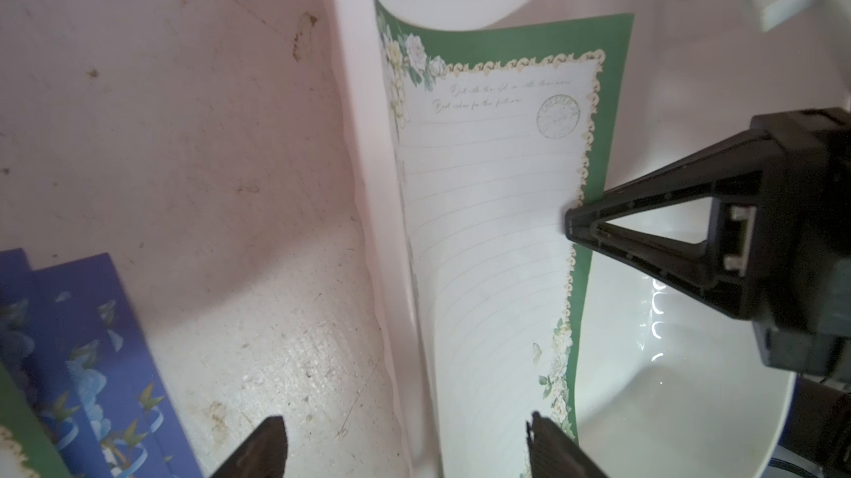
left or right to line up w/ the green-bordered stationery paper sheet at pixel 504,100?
Right
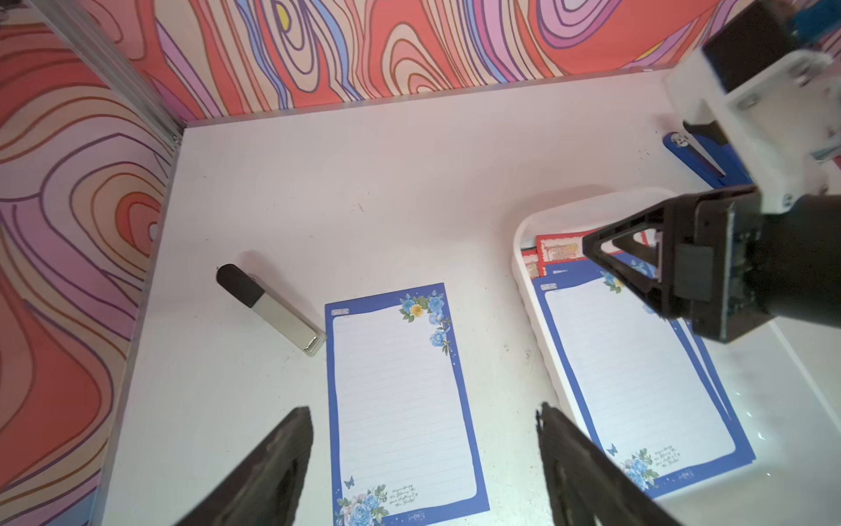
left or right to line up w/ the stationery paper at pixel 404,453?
Left
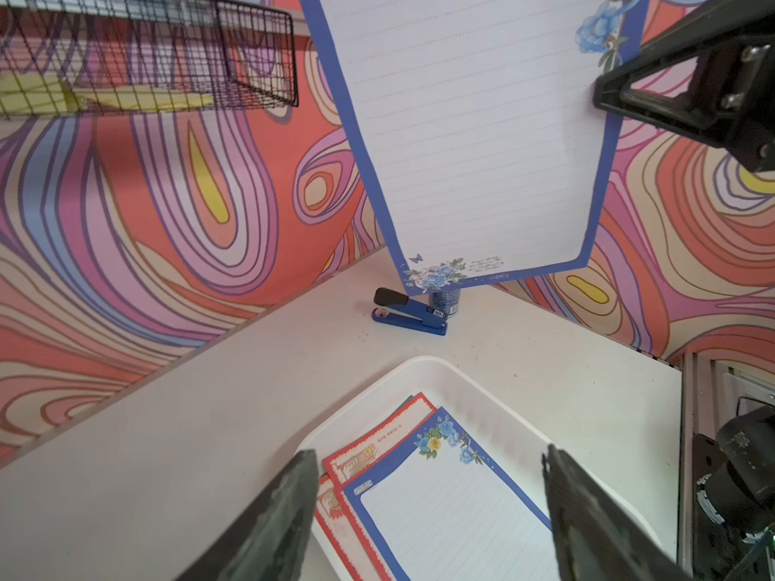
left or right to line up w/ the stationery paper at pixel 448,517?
Right
